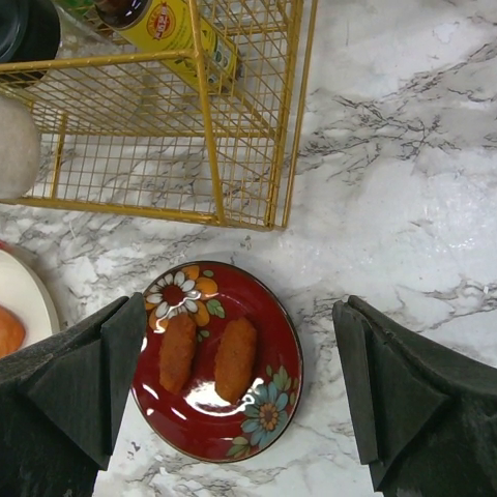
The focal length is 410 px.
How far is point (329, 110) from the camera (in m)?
0.311
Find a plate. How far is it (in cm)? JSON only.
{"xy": [213, 430], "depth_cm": 32.7}
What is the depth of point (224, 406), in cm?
33.0
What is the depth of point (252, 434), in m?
0.314
